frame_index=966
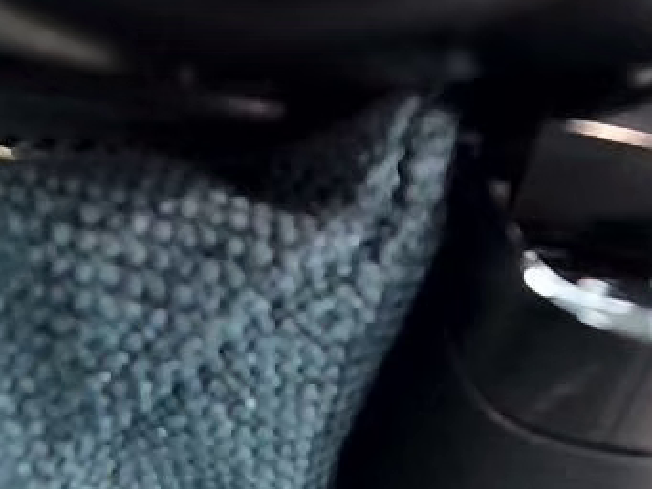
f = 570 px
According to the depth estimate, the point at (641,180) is 0.056 m from the camera.
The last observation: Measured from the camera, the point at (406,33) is 0.049 m away.
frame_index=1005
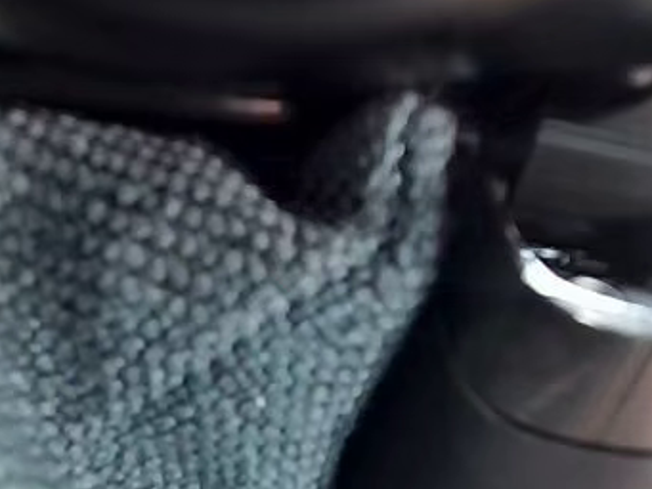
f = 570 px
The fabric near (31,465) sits 0.043 m from the camera.
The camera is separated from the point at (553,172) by 0.054 m.
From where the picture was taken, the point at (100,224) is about 0.049 m away.
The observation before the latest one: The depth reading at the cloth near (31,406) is 0.044 m.
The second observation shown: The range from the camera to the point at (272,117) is 0.057 m.
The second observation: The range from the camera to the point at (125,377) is 0.047 m.
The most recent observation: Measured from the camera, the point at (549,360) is 0.049 m away.
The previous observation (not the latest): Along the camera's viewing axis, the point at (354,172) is 0.051 m out.
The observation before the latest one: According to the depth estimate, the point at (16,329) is 0.044 m from the camera.
